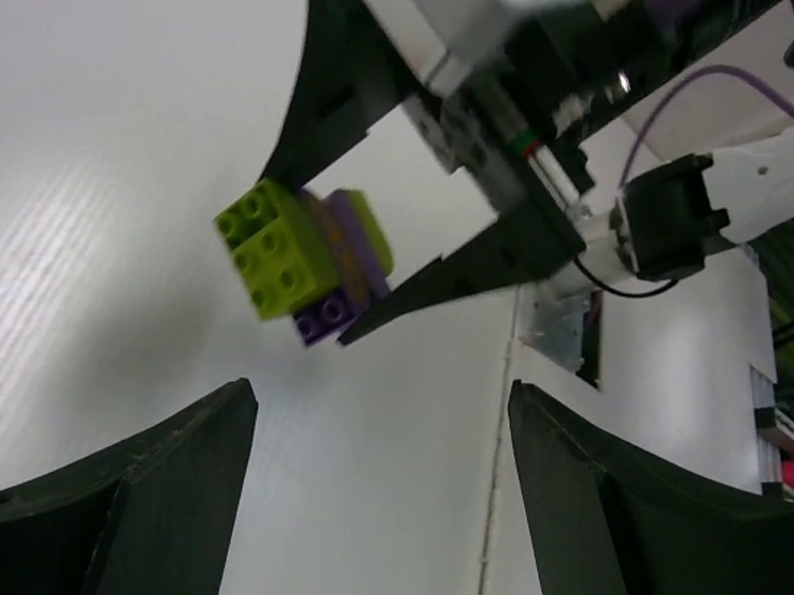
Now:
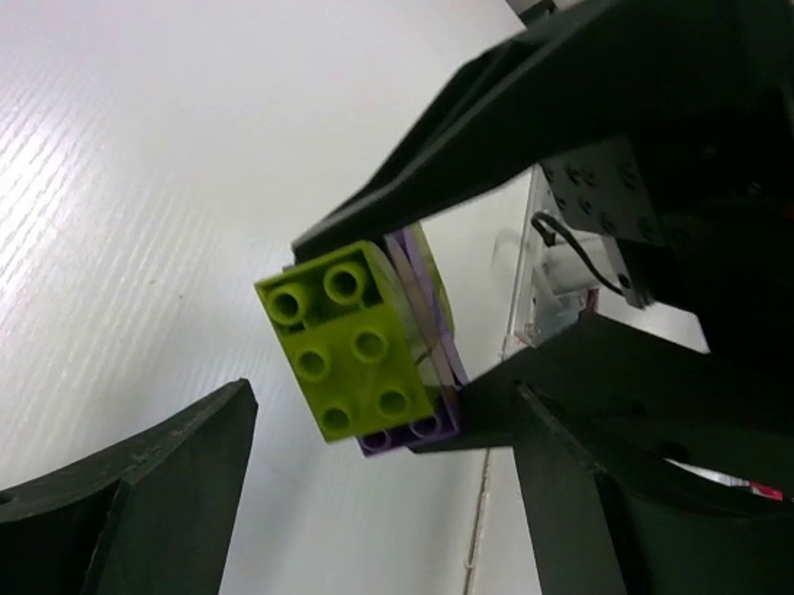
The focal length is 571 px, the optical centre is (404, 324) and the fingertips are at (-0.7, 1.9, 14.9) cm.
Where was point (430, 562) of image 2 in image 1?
[444, 556]
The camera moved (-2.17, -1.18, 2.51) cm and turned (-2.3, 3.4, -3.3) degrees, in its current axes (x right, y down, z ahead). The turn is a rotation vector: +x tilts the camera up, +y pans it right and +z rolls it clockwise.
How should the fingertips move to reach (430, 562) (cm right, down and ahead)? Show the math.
In image 1: (444, 556)
Lens distortion: small
Corrected for the turn = (444, 556) rotated by (2.3, -3.4, 3.3) degrees = (397, 530)
Disparity in x = 397 − 430 = -33 px
Pixels from centre = 397 − 404 = -7 px
Depth = (focal length × move right − pixels from centre × move ahead) ÷ disparity = (571 × (-2.17) − (-7) × 2.51) ÷ (-33) = (-1239.07 − (-17.57)) ÷ (-33) = -1221.5 ÷ (-33) = 37.0 cm
Right of the camera = (x − centre x) × depth ÷ focal length = (430 − 404) × 37.0 ÷ 571 = 1.7 cm
Down from the camera = (y − centre y) × depth ÷ focal length = (562 − 324) × 37.0 ÷ 571 = 15.4 cm
From the fingertips = (right, down, depth) − fingertips = (1.7, 15.4, 37.0) − (-0.7, 1.9, 14.9) = (2.4, 13.5, 22.1) cm
Between the fingers? no
